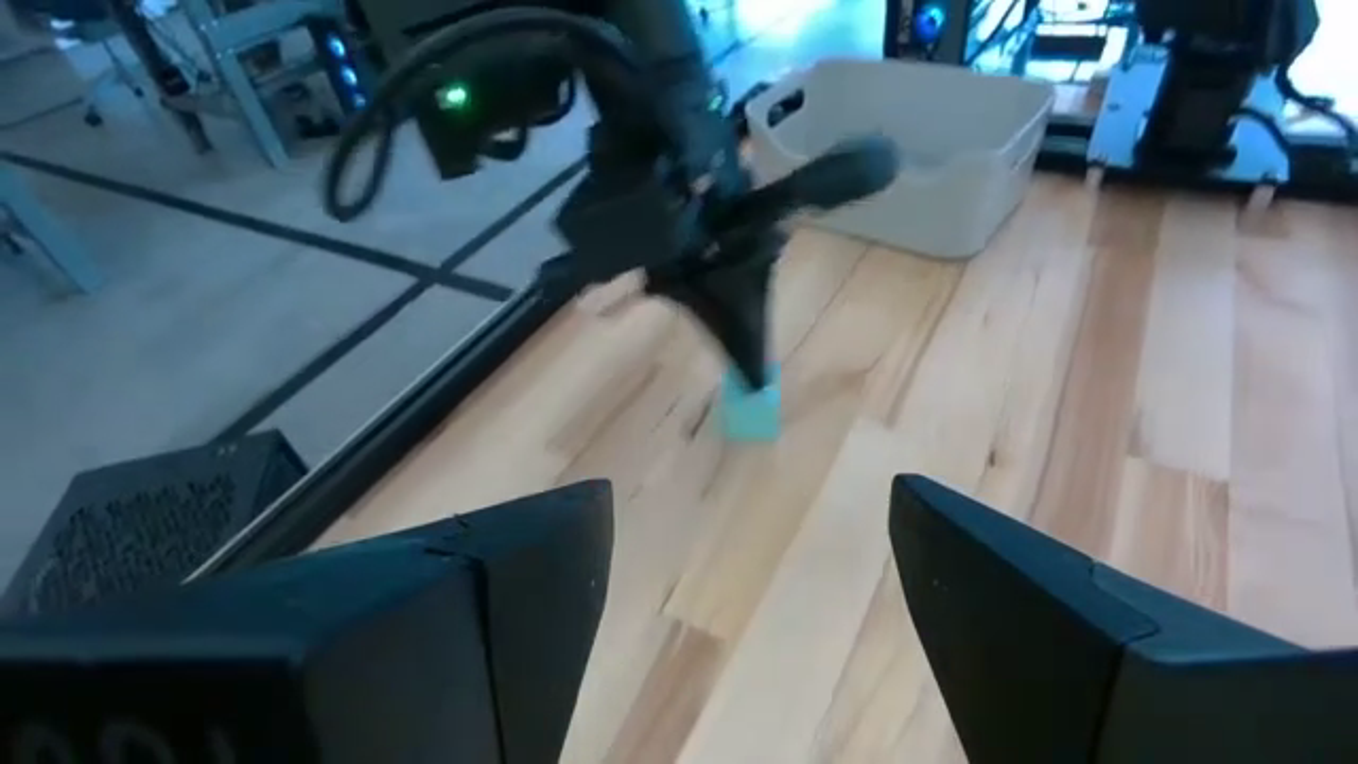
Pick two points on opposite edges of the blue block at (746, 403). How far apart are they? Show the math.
Actual span ≈ 3.2 cm
Edge pixels: (722, 403), (779, 403)
Span in the image = 779 - 722 = 57 px
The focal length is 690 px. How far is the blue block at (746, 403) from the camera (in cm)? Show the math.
Depth = focal length · actual span / span in the image = 690 · 3.2 / 57 = 38.7 cm
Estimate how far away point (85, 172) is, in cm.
302.5
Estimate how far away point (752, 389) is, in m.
0.359
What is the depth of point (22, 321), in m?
2.167
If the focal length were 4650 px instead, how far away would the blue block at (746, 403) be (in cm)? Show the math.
Depth = focal length · actual span / span in the image = 4650 · 3.2 / 57 = 261.1 cm
